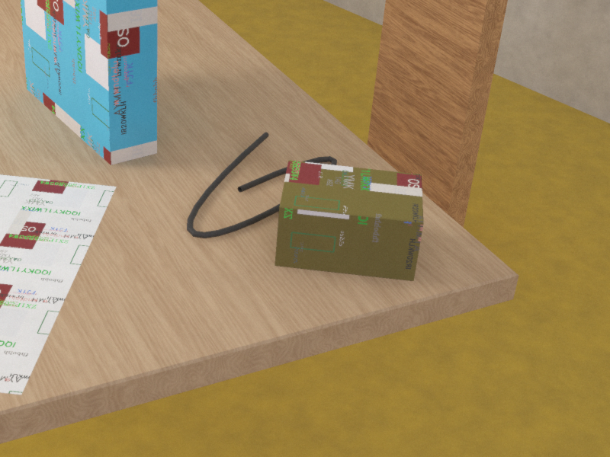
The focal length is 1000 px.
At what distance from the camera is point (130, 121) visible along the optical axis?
3.214 ft

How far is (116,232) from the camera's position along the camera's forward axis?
89.1 cm

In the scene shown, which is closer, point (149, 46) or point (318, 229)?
point (318, 229)

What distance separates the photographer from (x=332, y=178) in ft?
2.892

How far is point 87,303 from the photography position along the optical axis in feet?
2.628

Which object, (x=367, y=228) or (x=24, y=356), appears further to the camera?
(x=367, y=228)

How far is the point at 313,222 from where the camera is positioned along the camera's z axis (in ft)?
2.756

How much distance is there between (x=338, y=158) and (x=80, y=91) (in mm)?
269

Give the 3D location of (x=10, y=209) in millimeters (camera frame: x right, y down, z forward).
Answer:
(-267, -18, 909)

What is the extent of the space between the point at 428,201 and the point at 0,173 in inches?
16.28

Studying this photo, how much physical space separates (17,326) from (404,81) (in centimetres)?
183.8

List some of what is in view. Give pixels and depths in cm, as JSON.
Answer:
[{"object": "box", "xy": [350, 220], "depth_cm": 83.6}]

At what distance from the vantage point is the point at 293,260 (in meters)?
0.862

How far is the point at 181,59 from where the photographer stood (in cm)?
122.8

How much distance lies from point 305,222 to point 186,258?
11.0 cm

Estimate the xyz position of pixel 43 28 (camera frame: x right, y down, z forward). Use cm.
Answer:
(-27.0, -20.6, 103.6)

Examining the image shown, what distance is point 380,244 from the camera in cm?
84.6

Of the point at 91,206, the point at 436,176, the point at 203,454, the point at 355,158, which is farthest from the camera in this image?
the point at 436,176
